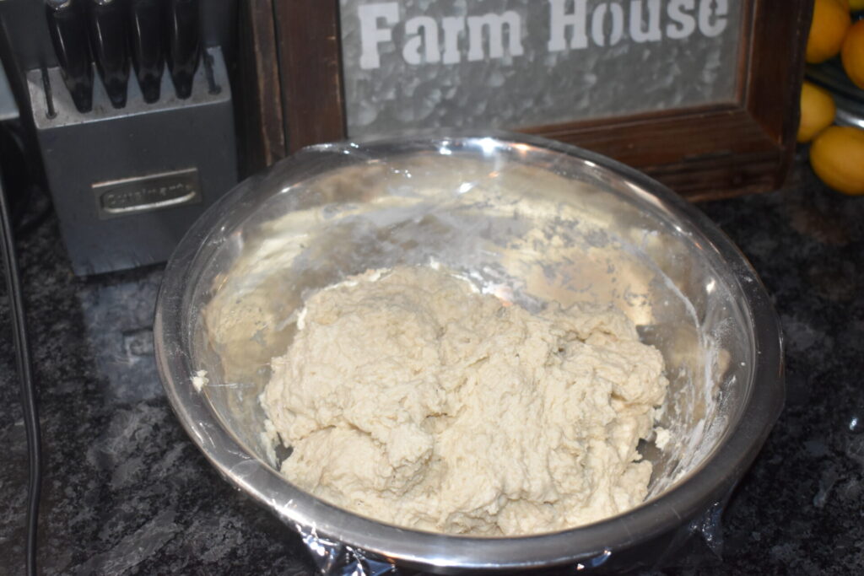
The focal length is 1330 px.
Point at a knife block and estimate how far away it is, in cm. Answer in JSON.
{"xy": [134, 164], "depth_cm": 72.1}
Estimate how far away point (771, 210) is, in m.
0.83
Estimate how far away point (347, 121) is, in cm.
75.1
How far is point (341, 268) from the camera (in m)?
0.74
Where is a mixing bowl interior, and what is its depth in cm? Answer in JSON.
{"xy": [483, 242], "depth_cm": 75.4}
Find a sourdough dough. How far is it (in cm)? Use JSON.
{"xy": [462, 405], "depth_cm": 65.7}
